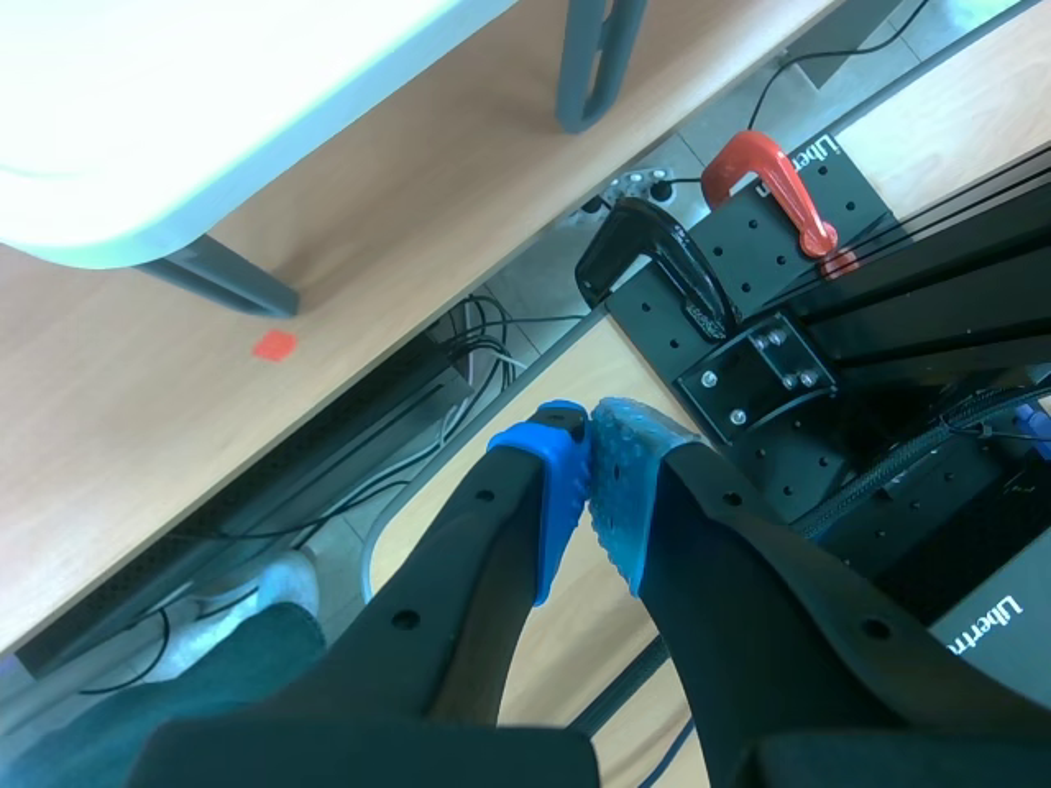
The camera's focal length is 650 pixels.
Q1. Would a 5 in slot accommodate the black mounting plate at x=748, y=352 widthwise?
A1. Yes

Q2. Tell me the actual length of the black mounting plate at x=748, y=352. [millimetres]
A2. Around 79 mm

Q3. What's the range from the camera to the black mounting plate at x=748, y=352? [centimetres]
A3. Around 39.9 cm

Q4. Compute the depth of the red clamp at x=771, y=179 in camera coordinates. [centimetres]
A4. Around 41.1 cm

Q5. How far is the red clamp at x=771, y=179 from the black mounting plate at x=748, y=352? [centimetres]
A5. Around 11.4 cm

